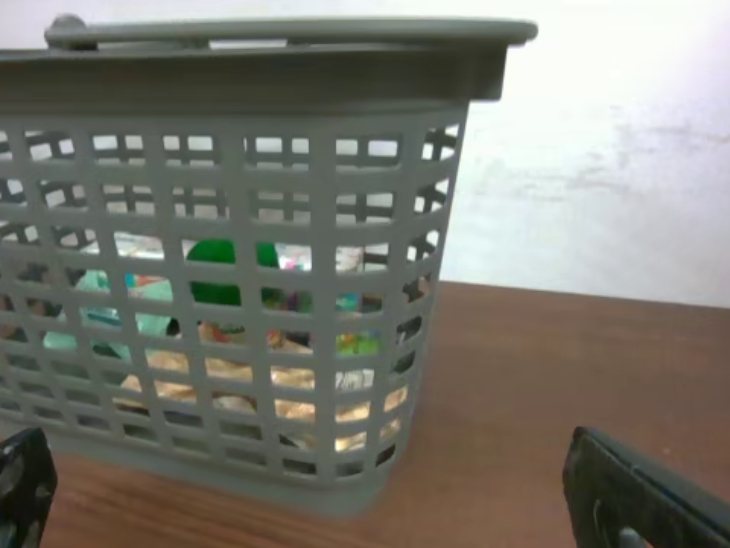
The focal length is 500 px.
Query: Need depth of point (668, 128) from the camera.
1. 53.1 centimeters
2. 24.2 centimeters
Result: 1. 53.1 centimeters
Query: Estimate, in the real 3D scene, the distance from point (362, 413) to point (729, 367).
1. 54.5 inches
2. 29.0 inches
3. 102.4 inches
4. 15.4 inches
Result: 4. 15.4 inches
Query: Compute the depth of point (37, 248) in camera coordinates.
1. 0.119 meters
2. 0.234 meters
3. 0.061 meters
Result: 2. 0.234 meters
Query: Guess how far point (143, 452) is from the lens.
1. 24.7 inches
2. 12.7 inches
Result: 2. 12.7 inches
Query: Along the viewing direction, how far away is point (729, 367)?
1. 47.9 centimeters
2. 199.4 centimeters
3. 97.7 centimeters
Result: 1. 47.9 centimeters
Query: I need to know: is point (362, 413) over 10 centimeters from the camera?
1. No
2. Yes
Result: 2. Yes
